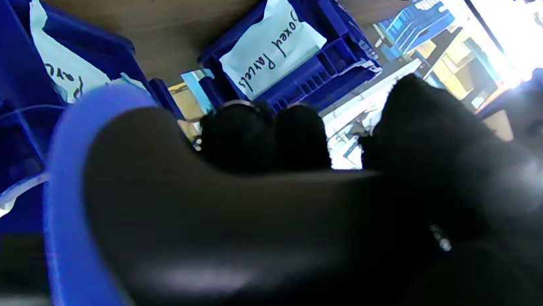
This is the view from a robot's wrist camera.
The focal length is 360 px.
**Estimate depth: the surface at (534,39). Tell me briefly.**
The surface at (534,39) has a depth from the camera of 274.1 centimetres.

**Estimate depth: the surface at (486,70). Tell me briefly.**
The surface at (486,70) has a depth from the camera of 101.8 centimetres.

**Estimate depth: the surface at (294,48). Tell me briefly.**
The surface at (294,48) has a depth from the camera of 45.4 centimetres.

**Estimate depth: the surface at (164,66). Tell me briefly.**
The surface at (164,66) has a depth from the camera of 48.7 centimetres.

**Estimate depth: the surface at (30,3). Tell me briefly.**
The surface at (30,3) has a depth from the camera of 24.1 centimetres.

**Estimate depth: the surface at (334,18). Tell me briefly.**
The surface at (334,18) has a depth from the camera of 44.7 centimetres.

